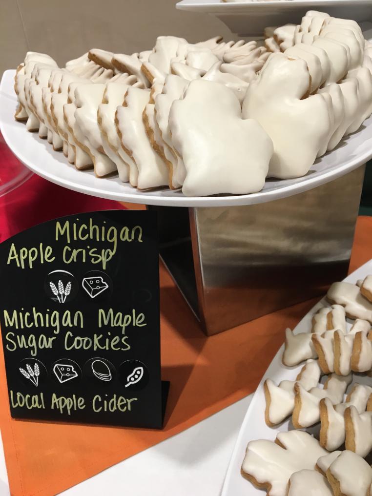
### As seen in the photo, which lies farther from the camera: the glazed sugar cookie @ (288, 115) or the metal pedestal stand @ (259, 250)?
metal pedestal stand

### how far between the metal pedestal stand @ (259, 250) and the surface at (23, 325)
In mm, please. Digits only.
221

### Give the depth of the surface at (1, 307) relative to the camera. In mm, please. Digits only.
524

